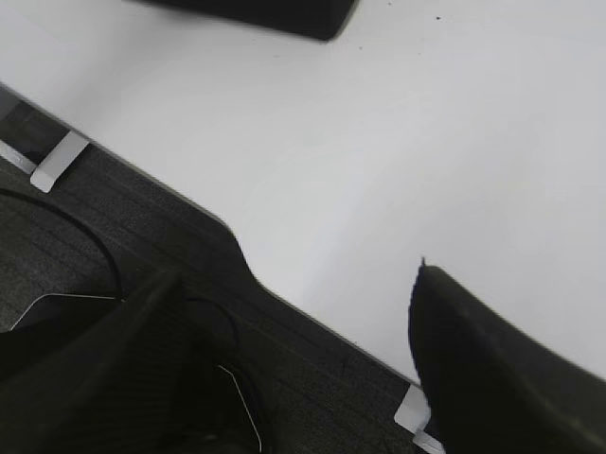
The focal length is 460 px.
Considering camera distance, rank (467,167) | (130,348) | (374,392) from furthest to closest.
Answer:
1. (374,392)
2. (467,167)
3. (130,348)

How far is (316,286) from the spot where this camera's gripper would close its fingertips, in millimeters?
184

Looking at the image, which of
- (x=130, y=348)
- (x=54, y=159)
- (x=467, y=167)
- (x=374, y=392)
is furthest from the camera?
(x=54, y=159)

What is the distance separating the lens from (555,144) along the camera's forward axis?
33.3 cm

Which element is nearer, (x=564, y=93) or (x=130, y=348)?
(x=130, y=348)

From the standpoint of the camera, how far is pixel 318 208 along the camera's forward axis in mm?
323

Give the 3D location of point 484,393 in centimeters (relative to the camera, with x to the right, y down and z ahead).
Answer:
(3.1, 3.1, 8.0)

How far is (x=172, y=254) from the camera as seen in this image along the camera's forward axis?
1008 millimetres

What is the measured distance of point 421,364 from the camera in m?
0.113

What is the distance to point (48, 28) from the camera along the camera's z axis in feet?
1.267

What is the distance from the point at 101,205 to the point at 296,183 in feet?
2.806

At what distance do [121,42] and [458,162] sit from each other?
0.281 meters

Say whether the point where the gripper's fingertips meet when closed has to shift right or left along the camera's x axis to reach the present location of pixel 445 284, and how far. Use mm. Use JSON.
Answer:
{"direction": "right", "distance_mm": 33}

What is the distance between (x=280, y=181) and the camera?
0.331 m

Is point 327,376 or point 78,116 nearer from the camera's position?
point 78,116

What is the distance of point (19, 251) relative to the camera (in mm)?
1019

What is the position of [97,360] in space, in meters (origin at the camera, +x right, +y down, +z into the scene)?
(-0.035, 0.025, 0.078)

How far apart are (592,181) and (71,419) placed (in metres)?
0.350

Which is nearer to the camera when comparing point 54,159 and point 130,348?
point 130,348

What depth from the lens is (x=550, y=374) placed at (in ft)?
0.240

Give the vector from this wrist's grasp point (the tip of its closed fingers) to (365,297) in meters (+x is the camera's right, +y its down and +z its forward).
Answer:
(0.040, 0.031, 0.179)

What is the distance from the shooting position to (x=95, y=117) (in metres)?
0.355

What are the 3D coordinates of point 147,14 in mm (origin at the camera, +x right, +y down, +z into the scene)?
(-131, -162, 388)

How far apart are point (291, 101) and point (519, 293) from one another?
0.208 metres

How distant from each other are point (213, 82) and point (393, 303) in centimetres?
21.4

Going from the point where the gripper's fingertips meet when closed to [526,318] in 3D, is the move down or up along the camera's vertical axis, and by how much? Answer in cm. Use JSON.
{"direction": "down", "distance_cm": 4.2}

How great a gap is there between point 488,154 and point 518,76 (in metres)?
0.073
